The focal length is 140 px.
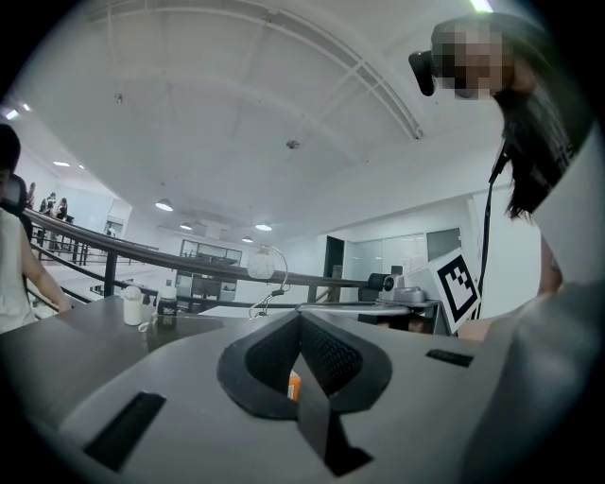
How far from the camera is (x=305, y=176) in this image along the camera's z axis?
11.649 ft

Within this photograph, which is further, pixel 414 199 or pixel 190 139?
pixel 190 139

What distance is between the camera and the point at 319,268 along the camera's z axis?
4.34 meters

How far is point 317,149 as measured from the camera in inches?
107.60

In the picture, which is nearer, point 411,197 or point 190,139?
point 411,197

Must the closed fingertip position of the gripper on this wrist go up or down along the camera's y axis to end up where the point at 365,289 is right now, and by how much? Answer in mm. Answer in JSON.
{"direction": "down", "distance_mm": 411}

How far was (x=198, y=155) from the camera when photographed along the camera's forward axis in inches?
108.76

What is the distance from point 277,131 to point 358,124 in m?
1.54

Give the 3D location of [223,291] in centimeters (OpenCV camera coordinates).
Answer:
(-330.3, 209.7, 547.8)

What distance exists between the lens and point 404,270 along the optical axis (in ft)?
11.23

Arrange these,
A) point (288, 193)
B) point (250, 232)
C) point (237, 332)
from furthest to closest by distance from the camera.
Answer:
point (250, 232) → point (288, 193) → point (237, 332)

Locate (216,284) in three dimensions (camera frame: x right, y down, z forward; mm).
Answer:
(-3605, 1784, 5481)

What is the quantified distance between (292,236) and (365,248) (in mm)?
2562

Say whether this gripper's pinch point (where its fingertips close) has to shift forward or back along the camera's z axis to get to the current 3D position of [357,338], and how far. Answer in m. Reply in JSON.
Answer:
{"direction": "back", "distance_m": 0.044}

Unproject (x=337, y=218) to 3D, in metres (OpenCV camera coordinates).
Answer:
(0.871, -0.563, 3.292)

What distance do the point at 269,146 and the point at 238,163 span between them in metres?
0.98

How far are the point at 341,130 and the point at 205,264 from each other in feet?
9.88

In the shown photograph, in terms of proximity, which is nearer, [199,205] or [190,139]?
[190,139]

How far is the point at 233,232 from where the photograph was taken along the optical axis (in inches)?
230.60

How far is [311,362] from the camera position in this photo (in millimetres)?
87

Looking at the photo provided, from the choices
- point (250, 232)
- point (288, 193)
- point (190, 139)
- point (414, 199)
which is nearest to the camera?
point (414, 199)

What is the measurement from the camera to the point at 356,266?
473.9cm

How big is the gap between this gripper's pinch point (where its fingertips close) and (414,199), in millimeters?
2685

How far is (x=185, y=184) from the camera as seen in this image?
3.61m

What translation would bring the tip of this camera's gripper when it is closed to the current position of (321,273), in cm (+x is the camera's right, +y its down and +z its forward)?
(62.0, 89.2, 412.8)

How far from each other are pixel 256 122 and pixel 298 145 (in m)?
1.16

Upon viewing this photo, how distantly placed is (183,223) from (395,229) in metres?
7.81
